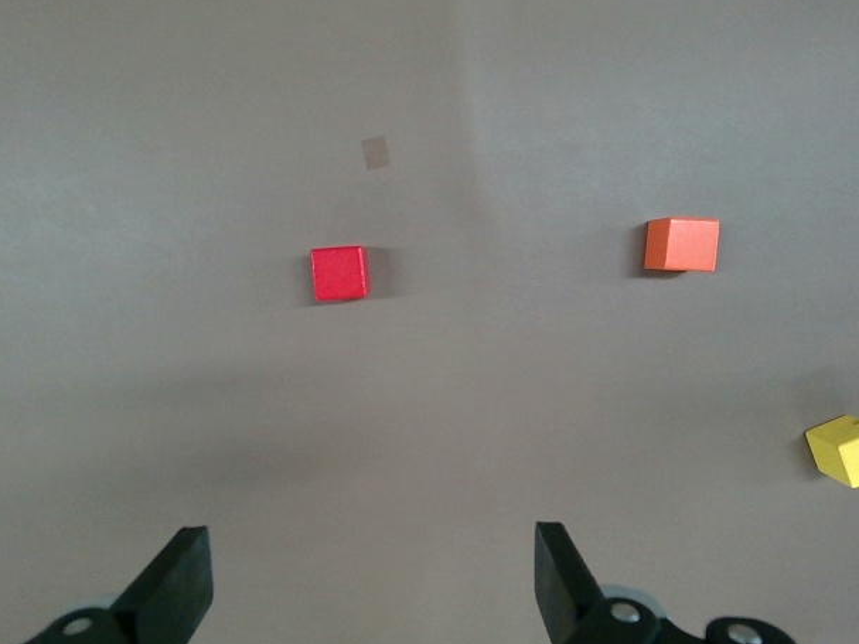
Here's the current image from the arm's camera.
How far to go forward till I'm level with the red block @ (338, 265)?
35.9 centimetres forward.
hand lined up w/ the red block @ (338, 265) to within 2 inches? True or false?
False
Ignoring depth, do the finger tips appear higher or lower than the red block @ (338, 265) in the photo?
Lower.
